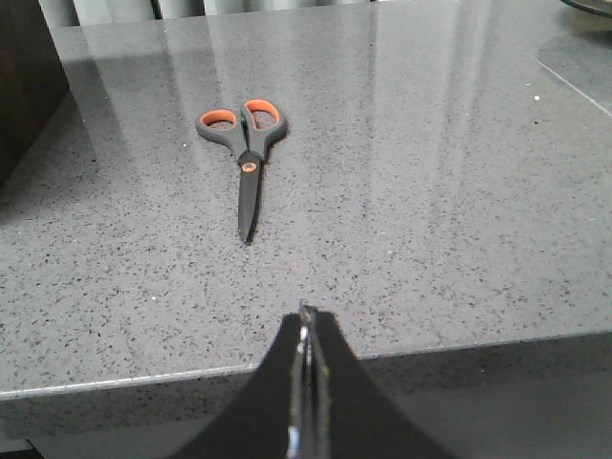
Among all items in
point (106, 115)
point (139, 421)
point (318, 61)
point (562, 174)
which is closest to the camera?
point (139, 421)

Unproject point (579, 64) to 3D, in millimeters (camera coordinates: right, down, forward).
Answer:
(292, -168, 511)

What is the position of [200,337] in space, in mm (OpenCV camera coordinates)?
(-58, 62, 247)

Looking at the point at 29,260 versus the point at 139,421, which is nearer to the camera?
the point at 139,421

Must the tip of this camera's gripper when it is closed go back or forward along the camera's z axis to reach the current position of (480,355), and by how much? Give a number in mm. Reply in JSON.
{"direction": "forward", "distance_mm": 123}

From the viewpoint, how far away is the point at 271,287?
0.894ft

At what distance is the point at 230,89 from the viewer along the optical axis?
50.4 cm

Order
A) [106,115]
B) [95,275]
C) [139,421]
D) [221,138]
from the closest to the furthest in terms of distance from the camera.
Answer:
[139,421] → [95,275] → [221,138] → [106,115]

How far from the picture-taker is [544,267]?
27.4 cm

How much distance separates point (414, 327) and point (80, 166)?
0.300 metres

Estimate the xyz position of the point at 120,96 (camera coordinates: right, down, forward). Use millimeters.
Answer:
(-202, -131, 502)

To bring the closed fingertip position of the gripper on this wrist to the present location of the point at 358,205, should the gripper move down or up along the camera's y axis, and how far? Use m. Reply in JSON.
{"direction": "up", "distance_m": 0.042}

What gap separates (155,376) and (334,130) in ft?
0.868

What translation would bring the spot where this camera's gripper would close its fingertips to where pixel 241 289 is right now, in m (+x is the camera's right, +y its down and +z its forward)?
(-0.040, 0.009, 0.155)

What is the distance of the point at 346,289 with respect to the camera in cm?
26.8

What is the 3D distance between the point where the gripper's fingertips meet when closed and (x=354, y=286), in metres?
0.154

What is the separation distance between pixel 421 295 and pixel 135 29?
0.627 metres

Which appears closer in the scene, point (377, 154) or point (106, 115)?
point (377, 154)

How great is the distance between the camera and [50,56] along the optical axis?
463 mm

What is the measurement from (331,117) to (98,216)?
0.222 meters

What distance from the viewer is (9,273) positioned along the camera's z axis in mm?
292

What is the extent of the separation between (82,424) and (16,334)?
2.39 inches

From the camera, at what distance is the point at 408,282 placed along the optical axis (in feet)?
0.886

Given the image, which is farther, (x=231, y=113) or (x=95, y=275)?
(x=231, y=113)

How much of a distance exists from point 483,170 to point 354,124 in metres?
0.125

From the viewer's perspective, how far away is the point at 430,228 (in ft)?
1.007

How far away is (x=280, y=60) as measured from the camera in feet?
1.857
